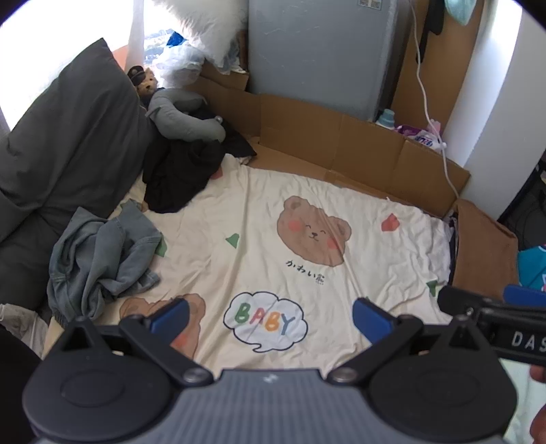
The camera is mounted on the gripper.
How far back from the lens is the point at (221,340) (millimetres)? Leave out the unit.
455
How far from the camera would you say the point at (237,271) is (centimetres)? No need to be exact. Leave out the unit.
55
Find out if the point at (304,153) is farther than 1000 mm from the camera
no
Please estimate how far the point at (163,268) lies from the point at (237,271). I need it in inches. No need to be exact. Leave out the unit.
7
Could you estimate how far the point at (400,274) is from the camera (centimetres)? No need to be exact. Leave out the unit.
55
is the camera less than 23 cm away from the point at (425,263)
no
